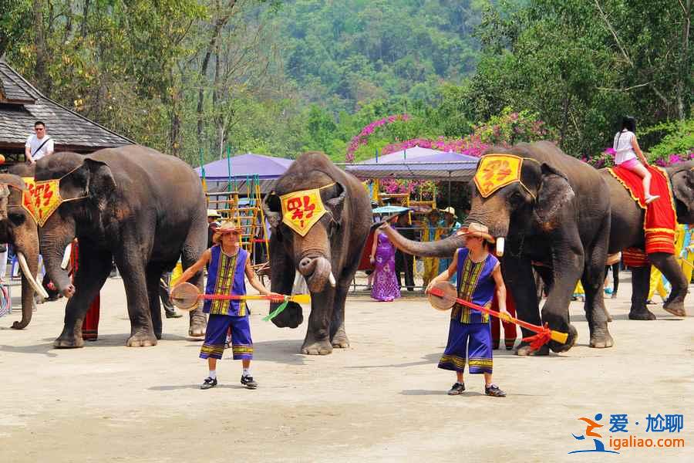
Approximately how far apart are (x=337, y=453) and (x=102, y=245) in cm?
673

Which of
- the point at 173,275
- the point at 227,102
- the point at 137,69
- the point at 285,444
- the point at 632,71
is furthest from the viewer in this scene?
the point at 227,102

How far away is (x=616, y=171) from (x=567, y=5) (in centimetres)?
1926

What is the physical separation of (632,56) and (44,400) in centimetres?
2607

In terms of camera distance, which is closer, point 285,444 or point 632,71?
point 285,444

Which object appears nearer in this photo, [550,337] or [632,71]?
[550,337]

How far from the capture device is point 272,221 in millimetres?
12383

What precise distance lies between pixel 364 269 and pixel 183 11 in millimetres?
18685

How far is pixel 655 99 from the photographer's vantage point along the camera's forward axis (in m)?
33.1

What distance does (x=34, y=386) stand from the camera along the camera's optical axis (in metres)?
10.0

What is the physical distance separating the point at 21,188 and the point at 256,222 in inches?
452

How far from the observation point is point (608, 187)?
13.5 meters

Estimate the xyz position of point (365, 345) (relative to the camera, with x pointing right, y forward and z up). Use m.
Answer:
(0.20, 13.39, -1.28)

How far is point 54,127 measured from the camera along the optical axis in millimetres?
28922

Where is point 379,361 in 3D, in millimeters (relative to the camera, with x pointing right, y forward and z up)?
(327, 11828, -1297)

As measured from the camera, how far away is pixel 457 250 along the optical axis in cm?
1049

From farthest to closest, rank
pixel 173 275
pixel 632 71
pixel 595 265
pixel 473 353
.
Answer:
1. pixel 632 71
2. pixel 173 275
3. pixel 595 265
4. pixel 473 353

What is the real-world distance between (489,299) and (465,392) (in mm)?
796

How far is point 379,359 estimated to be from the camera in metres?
12.0

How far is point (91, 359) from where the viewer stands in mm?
12031

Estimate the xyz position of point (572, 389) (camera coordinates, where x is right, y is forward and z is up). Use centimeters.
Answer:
(186, 976, -130)

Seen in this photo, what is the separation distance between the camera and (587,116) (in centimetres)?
3516

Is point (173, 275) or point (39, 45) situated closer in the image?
point (173, 275)
